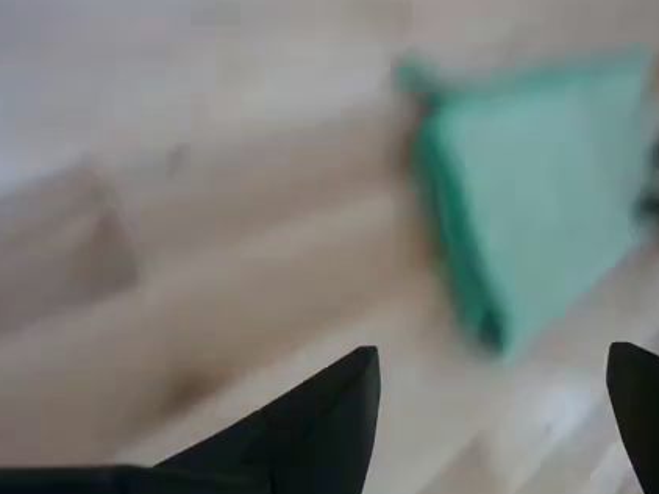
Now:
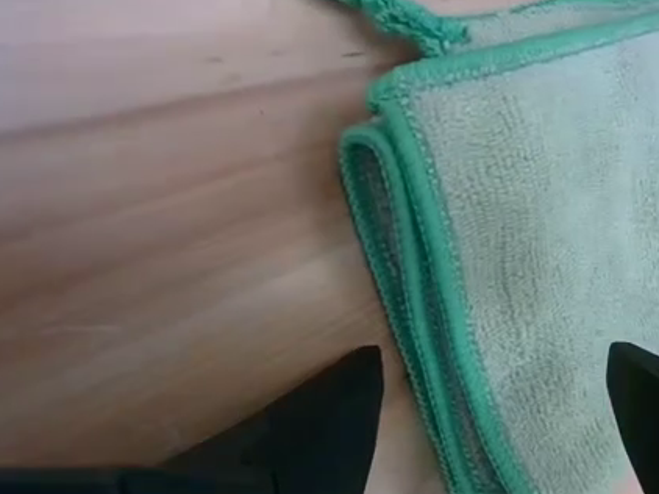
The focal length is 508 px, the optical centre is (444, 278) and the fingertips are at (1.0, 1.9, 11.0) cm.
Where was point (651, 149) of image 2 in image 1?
[568, 152]
